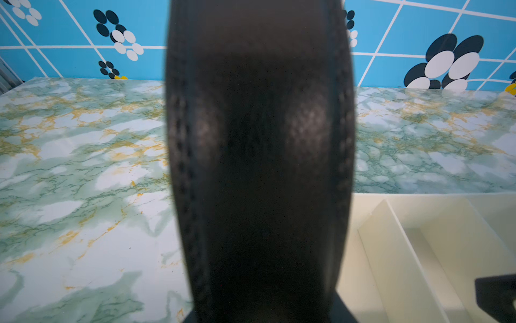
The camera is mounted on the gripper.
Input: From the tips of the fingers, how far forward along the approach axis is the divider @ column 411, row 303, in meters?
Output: 0.008 m ahead.
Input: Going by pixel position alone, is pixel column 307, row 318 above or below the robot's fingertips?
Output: Pixel column 307, row 318 appears below the robot's fingertips in the camera image.
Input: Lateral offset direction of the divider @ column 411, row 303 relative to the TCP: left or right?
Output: Looks like right.
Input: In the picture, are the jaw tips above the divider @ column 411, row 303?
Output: Yes.
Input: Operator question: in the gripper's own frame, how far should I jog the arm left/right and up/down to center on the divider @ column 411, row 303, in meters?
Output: Shift 0.105 m to the right and 0.063 m down.
